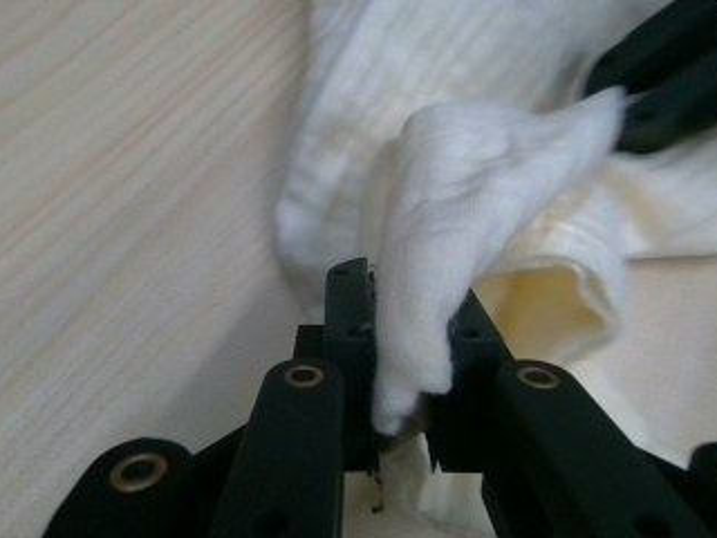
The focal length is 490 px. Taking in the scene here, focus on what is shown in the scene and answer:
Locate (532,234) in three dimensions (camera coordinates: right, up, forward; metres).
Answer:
(0.034, 0.007, 0.095)

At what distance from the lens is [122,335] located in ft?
0.41

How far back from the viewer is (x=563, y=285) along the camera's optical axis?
100 mm

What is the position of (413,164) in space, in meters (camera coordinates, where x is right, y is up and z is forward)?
(0.011, 0.021, 0.098)

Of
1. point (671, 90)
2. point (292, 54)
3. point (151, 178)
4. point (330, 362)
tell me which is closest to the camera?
point (330, 362)

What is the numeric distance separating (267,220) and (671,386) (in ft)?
0.41

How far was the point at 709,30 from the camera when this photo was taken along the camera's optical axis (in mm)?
120

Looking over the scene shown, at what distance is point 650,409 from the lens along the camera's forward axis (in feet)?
0.45

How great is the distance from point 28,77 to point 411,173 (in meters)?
0.13

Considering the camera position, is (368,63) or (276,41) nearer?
(368,63)

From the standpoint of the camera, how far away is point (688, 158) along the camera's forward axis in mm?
135

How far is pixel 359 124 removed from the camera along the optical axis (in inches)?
5.48

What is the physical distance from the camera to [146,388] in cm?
12.1

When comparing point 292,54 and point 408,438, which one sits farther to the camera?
point 292,54

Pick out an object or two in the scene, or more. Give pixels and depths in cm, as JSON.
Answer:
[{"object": "cloth", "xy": [467, 191], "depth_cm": 9.1}]

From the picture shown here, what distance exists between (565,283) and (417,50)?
0.09 metres

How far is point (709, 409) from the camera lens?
0.457 feet

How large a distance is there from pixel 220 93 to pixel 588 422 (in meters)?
0.14
